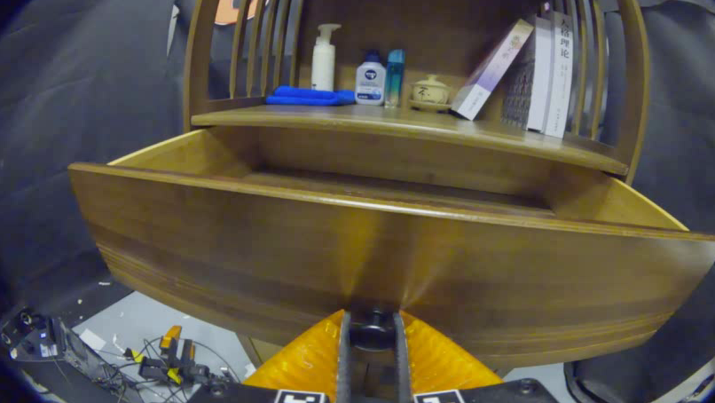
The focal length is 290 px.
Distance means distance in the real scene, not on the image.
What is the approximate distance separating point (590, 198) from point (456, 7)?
516 mm

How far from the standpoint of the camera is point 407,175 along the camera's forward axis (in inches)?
17.73

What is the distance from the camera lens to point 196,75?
28.4 centimetres

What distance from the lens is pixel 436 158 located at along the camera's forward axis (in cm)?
42.9

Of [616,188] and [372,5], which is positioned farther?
[372,5]

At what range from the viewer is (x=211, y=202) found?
131 millimetres

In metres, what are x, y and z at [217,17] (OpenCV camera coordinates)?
(-0.546, -0.796, 0.750)

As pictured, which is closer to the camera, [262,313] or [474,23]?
[262,313]

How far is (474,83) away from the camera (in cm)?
41.2

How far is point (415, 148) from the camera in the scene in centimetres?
42.7

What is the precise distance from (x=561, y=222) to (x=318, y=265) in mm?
121

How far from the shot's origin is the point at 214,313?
0.180 metres

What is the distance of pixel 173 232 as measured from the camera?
147 mm

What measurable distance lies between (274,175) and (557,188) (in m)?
0.449

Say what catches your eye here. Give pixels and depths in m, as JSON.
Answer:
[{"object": "folded blue cloth", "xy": [311, 96], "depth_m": 0.466}, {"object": "small white bottle", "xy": [371, 79], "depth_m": 0.532}, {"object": "drawer", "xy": [294, 251], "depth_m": 0.135}, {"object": "small dark knob", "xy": [373, 330], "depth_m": 0.123}, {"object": "worktop", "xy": [419, 130], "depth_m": 0.257}, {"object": "small ceramic lidded pot", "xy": [431, 91], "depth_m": 0.483}]

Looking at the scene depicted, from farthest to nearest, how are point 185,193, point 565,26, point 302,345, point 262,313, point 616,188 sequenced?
point 565,26, point 616,188, point 262,313, point 185,193, point 302,345

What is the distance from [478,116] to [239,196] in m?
0.569

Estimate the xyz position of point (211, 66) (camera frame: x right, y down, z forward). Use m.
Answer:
(-0.555, -0.576, 0.846)
